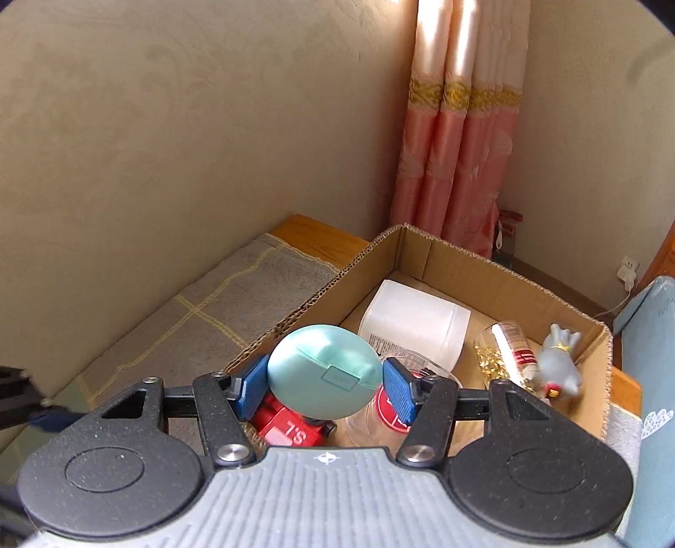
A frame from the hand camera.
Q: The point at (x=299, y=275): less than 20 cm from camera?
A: No
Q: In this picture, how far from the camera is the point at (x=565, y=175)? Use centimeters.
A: 84.1
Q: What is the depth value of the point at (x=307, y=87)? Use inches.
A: 13.7
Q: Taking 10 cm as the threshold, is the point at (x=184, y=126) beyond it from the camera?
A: Yes
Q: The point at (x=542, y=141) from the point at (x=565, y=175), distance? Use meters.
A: 0.150
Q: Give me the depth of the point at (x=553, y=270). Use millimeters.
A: 1067
